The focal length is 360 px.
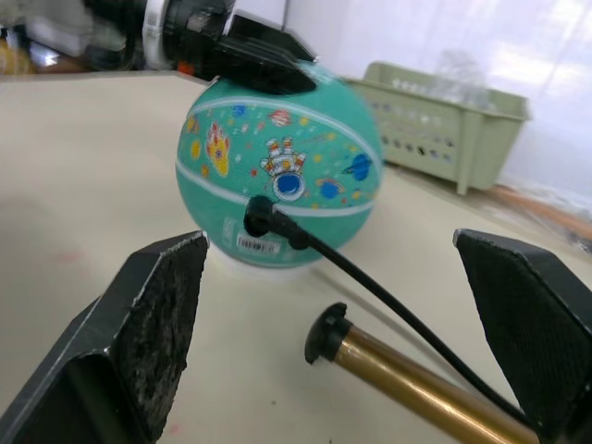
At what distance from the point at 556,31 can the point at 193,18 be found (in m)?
0.700

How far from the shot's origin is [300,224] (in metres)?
0.263

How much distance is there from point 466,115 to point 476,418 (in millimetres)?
388

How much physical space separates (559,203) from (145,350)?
2.069 ft

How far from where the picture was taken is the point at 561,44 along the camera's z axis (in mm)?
632

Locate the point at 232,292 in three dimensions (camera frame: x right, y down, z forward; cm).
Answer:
(-5.0, 5.9, 28.5)

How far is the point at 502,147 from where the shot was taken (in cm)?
47.8

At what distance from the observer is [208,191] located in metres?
0.260

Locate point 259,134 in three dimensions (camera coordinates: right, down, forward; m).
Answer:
(-0.024, -0.057, 0.241)

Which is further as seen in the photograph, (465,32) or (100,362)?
(465,32)

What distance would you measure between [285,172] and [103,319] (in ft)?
0.637

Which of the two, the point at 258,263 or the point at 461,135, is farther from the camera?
the point at 461,135

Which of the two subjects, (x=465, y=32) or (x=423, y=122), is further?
(x=465, y=32)

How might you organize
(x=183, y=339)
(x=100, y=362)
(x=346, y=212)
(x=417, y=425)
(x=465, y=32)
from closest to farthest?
(x=100, y=362) → (x=183, y=339) → (x=417, y=425) → (x=346, y=212) → (x=465, y=32)

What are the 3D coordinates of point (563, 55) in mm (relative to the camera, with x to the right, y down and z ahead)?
(483, -294, 633)

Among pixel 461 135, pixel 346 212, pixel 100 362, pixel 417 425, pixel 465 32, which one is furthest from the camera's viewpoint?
pixel 465 32

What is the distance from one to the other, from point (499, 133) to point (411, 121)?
0.383 ft

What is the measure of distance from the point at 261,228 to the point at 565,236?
0.448m

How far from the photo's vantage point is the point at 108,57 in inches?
10.22

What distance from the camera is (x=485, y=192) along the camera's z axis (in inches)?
21.30

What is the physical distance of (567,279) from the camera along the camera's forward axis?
2.62 inches

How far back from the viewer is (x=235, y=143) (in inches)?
9.63

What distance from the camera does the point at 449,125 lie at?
0.496 m
